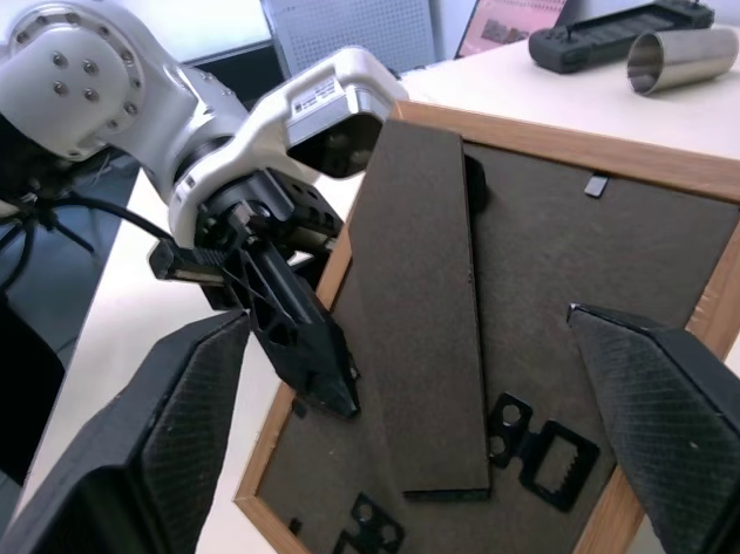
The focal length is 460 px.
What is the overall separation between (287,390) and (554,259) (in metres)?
0.095

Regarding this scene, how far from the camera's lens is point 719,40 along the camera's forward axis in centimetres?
44.3

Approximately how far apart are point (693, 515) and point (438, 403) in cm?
6.5

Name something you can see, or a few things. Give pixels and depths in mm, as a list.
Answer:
- wedge-shaped leg [421, 313]: 129 mm

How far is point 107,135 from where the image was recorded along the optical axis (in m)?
0.202

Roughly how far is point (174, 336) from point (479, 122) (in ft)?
0.332

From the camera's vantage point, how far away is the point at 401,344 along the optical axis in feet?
0.430

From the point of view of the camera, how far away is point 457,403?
4.77 inches

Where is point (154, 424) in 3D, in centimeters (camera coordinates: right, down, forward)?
(-2.8, 1.9, 6.0)

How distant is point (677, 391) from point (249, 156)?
0.155 meters

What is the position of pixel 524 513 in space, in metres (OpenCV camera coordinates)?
(0.037, 0.057, 0.111)

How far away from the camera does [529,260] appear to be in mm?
120

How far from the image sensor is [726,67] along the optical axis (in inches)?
17.88

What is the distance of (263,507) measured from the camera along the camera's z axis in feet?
0.519

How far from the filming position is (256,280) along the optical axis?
161 mm

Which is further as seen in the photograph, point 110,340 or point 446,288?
point 110,340

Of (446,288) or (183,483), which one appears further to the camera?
(446,288)

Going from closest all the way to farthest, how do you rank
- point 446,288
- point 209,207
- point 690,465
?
point 690,465
point 446,288
point 209,207
